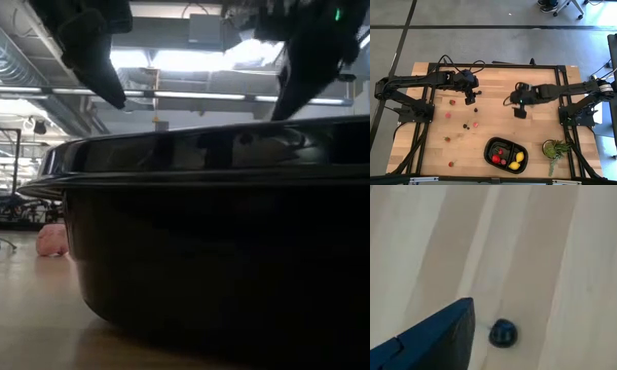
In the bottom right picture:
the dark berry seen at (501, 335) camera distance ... 29 cm
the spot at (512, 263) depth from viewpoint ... 32 cm
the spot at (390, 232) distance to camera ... 37 cm
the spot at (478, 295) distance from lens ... 32 cm
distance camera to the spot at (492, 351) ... 31 cm
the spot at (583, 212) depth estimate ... 32 cm
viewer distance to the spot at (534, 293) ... 31 cm
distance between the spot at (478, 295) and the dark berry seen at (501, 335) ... 5 cm
